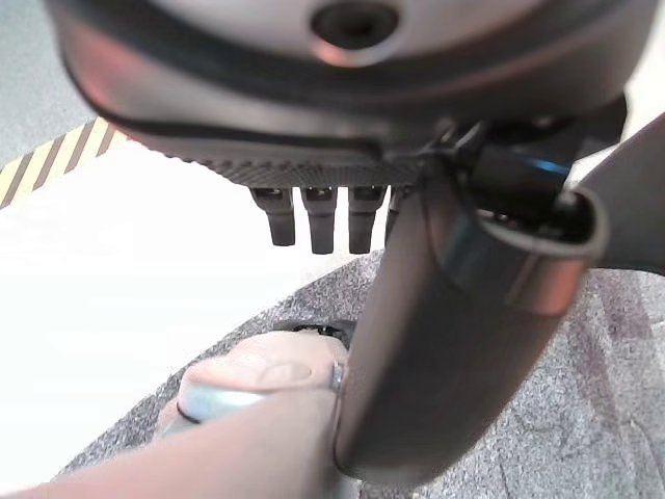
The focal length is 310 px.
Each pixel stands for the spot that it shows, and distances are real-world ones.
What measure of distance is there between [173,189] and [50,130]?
25.5 cm

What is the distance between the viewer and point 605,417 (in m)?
0.489

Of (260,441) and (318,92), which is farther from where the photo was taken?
(260,441)

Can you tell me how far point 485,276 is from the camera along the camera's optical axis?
0.051m

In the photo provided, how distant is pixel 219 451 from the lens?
10.9 centimetres

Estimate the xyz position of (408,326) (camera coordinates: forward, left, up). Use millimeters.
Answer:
(62, -12, -13)

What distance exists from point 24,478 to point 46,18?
0.813 m

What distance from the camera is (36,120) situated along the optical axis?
0.557 m

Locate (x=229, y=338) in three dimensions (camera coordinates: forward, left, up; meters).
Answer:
(0.489, 0.183, -0.119)

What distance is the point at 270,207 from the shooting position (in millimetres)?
137

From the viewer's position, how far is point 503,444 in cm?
46.8

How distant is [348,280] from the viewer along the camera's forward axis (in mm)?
520

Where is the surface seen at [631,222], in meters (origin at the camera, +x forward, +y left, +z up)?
(0.336, -0.303, 0.041)

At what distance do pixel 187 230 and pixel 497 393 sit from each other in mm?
548

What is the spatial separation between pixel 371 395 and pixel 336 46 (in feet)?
0.226

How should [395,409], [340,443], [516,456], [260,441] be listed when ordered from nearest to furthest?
[395,409] → [340,443] → [260,441] → [516,456]

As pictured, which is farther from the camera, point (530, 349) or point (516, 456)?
point (516, 456)

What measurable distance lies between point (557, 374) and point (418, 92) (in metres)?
0.585

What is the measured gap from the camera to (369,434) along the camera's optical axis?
8.0cm

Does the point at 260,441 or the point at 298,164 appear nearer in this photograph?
the point at 298,164

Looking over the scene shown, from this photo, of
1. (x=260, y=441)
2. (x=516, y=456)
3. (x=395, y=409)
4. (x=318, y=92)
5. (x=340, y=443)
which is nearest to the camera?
(x=318, y=92)

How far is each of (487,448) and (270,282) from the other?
0.412m

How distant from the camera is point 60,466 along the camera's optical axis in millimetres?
425
